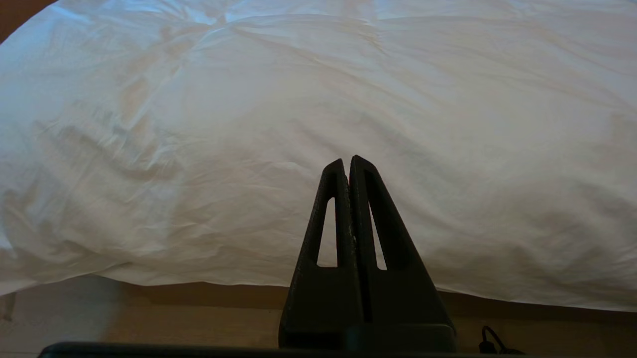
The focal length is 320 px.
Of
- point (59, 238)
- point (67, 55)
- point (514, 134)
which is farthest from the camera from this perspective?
point (67, 55)

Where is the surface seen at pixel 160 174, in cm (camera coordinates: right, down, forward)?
(-19.2, -1.1, 39.3)

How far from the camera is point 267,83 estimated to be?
41.5cm

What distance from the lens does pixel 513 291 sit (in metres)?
0.43

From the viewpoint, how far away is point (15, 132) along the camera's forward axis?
1.311 ft

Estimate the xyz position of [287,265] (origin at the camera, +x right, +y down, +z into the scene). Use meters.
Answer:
(-0.041, 0.109, 0.433)

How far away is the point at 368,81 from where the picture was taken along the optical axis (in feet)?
1.37

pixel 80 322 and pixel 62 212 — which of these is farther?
pixel 80 322

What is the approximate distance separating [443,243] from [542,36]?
407mm

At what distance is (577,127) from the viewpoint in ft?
1.20

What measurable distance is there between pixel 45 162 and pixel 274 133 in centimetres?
28.6

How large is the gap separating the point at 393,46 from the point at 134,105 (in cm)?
37.4

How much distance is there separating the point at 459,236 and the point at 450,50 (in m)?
0.28

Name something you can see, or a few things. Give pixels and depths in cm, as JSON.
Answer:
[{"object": "floor", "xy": [149, 313], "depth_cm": 80.4}]

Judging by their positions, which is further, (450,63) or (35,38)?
(35,38)

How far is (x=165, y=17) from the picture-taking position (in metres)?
0.64

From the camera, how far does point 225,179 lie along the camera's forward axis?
1.255 feet

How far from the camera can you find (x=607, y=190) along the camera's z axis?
346mm
